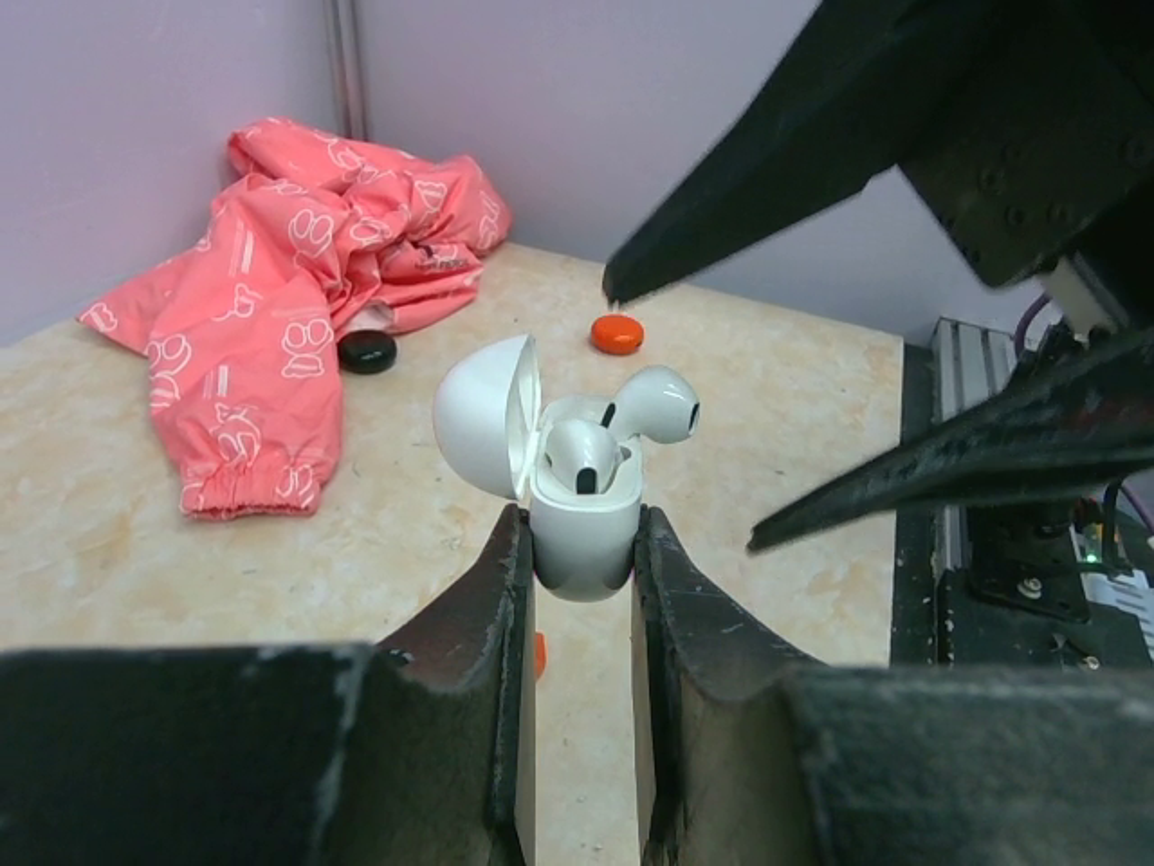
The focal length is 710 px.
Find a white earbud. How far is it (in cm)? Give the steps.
Pixel: (655, 405)
Endpoints: (610, 405), (698, 405)
Apparent size = 698 - 610 = 88 px
Actual size: about 1.7 cm
Depth = focal length * actual size / apparent size = 710 * 1.7 / 88 = 13.7 cm
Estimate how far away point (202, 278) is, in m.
0.574
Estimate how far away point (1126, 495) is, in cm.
51.2
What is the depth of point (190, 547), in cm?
42.1
